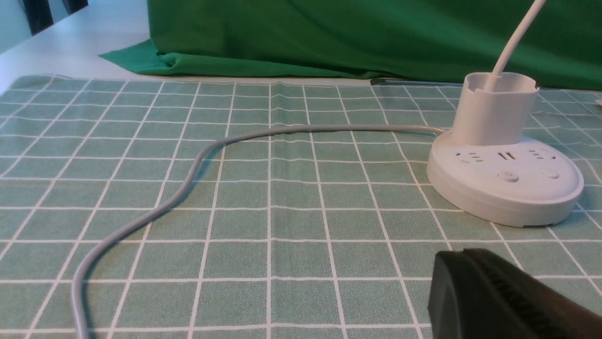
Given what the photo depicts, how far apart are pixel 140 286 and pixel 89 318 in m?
0.037

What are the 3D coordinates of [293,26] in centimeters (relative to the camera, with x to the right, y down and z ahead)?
(-1.3, -21.4, 61.2)

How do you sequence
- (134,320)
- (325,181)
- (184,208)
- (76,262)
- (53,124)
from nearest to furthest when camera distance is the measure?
(134,320) → (76,262) → (184,208) → (325,181) → (53,124)

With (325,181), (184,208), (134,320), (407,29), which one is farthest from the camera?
(407,29)

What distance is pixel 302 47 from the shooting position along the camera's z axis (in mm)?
630

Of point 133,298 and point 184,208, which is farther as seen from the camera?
point 184,208

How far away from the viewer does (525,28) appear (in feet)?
1.236

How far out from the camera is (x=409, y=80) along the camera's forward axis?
0.644 m

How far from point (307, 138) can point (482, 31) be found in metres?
0.326

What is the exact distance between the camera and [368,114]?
1.777 ft

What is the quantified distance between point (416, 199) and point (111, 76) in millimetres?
466

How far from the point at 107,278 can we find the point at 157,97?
0.313m

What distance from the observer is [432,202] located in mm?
392

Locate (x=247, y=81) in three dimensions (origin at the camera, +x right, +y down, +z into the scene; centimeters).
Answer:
(-8.0, -13.5, 61.5)

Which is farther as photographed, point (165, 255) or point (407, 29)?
point (407, 29)

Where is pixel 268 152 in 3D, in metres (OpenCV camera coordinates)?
(-0.037, -0.024, 0.454)

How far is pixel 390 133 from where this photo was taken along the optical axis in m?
0.502

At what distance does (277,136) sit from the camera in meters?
0.484

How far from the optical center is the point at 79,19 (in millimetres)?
840

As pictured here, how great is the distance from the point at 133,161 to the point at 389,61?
0.393 meters

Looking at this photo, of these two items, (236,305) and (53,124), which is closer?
(236,305)

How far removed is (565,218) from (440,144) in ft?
0.410

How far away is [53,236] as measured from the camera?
0.337m
